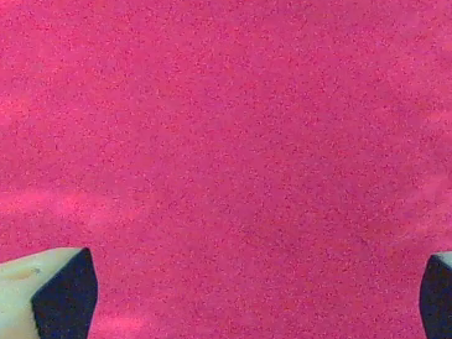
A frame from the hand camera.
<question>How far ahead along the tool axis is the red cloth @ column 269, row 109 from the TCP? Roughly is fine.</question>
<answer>Estimated 8 cm.</answer>
